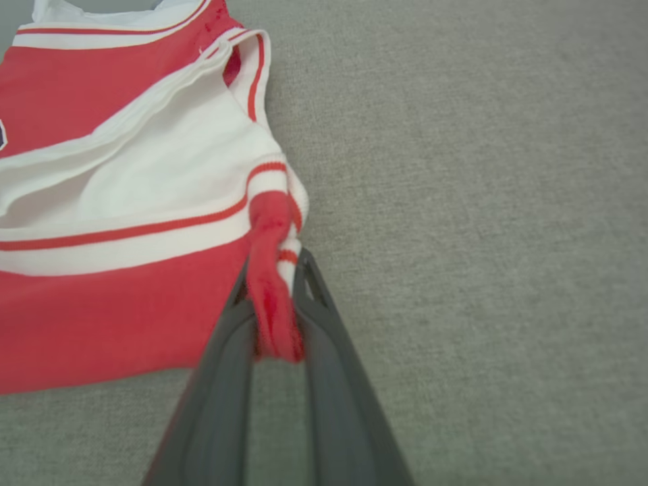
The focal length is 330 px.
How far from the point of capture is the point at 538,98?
164mm

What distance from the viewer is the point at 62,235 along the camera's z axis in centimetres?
12.9

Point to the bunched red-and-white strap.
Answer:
[271, 284]

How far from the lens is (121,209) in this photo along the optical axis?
136 millimetres

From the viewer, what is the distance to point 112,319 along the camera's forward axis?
0.382 feet

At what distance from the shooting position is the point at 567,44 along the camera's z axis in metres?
0.184

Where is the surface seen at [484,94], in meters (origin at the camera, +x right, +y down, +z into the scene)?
(0.076, -0.071, 0.165)

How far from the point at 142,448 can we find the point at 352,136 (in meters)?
0.146

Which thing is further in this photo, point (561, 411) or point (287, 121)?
point (287, 121)

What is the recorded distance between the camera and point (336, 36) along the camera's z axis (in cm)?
19.3

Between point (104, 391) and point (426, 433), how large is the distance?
4.24 inches

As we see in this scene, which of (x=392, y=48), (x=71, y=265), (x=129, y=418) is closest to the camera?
(x=129, y=418)

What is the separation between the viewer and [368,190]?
0.140 m

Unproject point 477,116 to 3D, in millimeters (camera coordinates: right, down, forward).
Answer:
(70, -58, 159)

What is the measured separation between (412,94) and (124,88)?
15.8 cm

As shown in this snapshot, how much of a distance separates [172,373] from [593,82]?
0.230 metres

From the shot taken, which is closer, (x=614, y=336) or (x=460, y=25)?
(x=614, y=336)

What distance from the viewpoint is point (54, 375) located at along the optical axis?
108 mm
